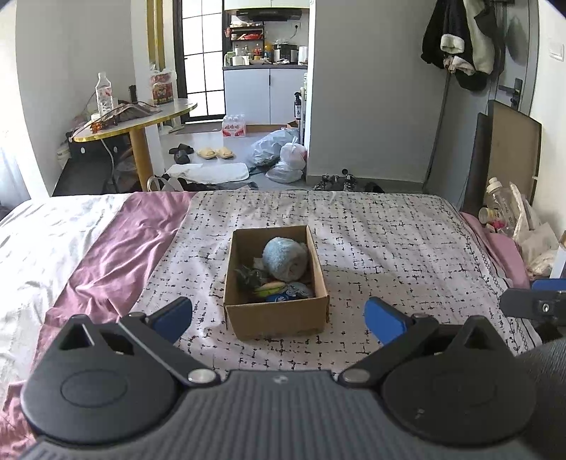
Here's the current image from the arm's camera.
[request] does the spot at pixel [80, 121] exceed 3 m in distance from the camera
[reply] No.
[request] I want to know how far the spot at pixel [366, 195] is from the camera. Roughly is fine.
[reply] The spot at pixel [366, 195] sits about 0.8 m away.
[request] Find the distance between the spot at pixel [237, 152] and the camera. Roughly is fine.
[reply] I'd estimate 2.3 m.
[request] camera to the spot at pixel [182, 99] distance pls
Roughly is fine.
[reply] I'd estimate 1.1 m.
[request] The spot at pixel [308, 110] closer than 0.7 m to the lens?
[reply] No.
